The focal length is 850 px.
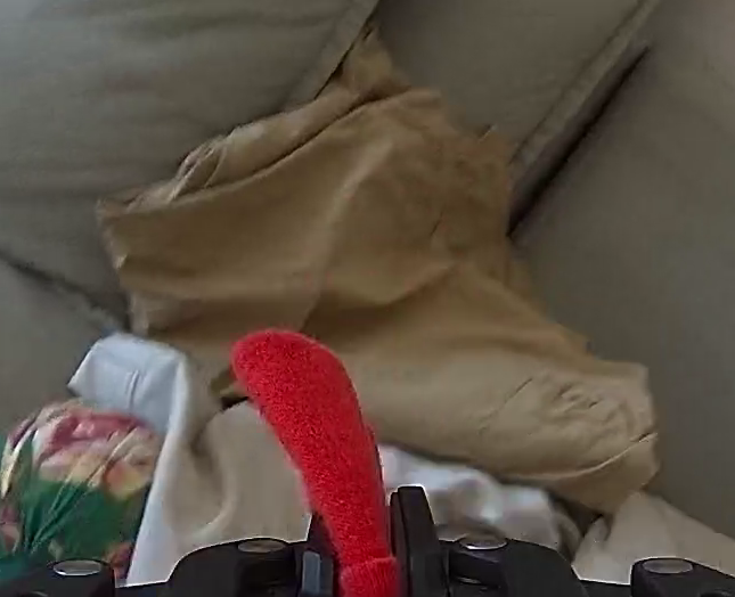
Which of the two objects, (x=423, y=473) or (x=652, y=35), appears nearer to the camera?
(x=423, y=473)

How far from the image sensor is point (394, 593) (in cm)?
10.5

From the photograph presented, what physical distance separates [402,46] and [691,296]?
244 millimetres

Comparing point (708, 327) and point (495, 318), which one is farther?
point (708, 327)

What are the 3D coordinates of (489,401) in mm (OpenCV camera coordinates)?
(51, 43, 348)

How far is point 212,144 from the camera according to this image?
35.4 centimetres

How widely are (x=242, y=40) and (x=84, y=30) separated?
0.073m

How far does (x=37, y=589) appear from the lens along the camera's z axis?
8.6 cm

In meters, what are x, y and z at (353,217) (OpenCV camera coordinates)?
(-0.006, -0.036, 0.374)

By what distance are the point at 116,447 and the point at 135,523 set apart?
0.026m

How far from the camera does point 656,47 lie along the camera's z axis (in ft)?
1.802

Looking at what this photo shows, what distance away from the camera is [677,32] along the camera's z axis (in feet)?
1.999

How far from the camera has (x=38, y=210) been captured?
355mm

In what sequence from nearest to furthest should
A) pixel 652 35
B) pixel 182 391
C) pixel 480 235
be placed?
pixel 182 391 < pixel 480 235 < pixel 652 35

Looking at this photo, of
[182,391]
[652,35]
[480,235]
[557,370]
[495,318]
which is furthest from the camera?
[652,35]

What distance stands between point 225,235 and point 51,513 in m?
0.149

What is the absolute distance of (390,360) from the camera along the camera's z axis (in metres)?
0.363

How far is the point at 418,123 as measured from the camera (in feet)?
1.354

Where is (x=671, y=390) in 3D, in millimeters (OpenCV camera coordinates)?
(195, 59, 516)

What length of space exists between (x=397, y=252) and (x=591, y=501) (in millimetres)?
147

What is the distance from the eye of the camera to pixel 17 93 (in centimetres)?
35.3

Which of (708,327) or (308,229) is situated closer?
(308,229)

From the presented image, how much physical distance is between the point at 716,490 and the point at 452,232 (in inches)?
9.79
